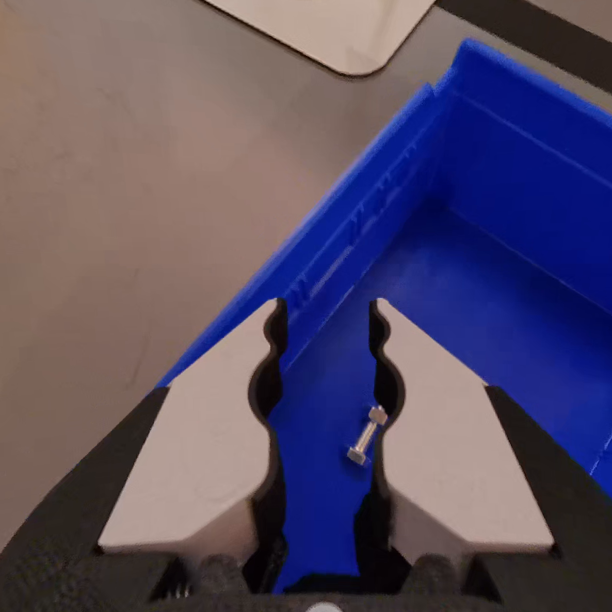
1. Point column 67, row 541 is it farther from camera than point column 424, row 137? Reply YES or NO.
NO
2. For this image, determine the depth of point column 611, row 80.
Close to 12.9 inches.
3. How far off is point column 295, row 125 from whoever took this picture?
Depth: 12.9 inches.
